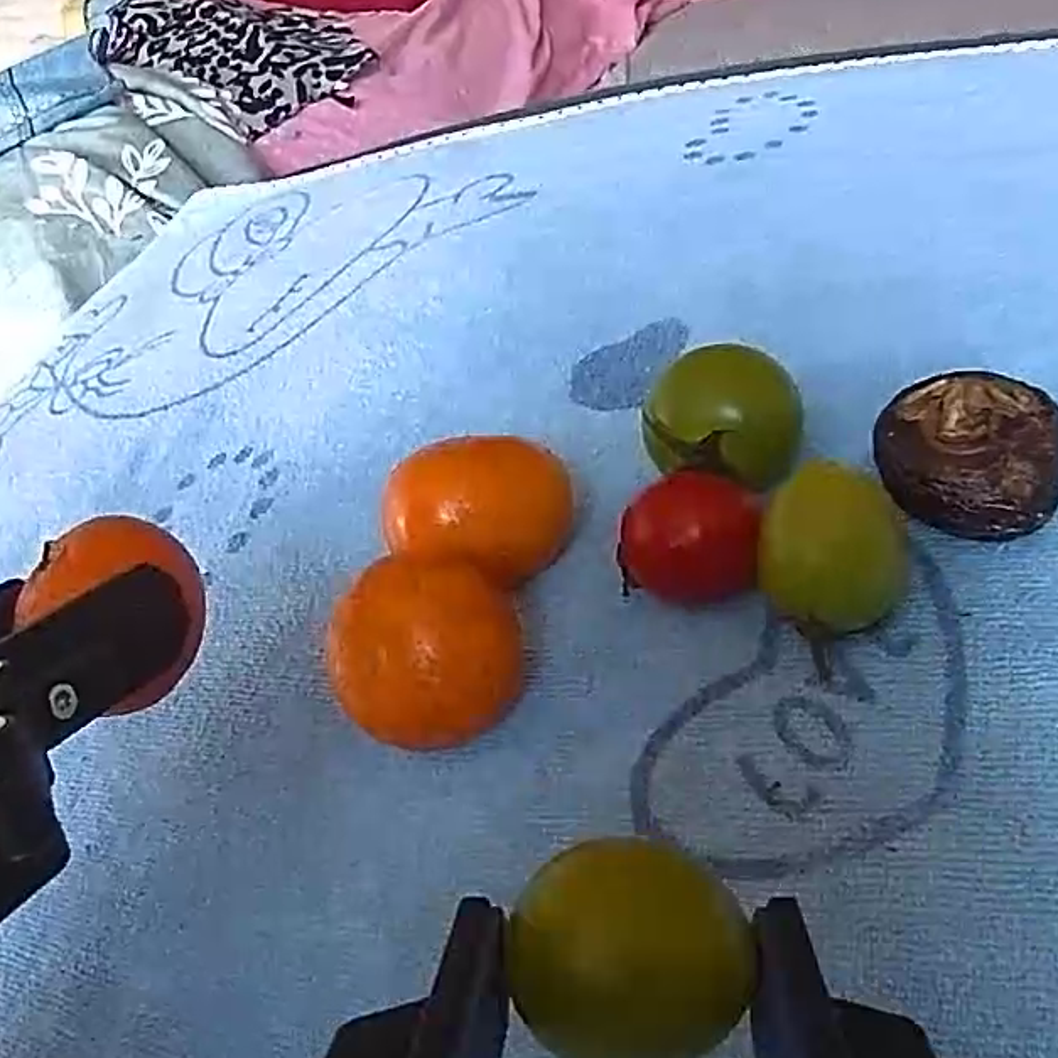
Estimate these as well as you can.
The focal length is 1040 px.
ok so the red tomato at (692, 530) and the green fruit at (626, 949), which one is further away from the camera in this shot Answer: The red tomato.
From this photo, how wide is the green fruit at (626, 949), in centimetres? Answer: 2.8 centimetres.
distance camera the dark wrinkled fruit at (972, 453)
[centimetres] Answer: 18.8 centimetres.
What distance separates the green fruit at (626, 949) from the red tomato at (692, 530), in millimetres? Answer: 106 millimetres.
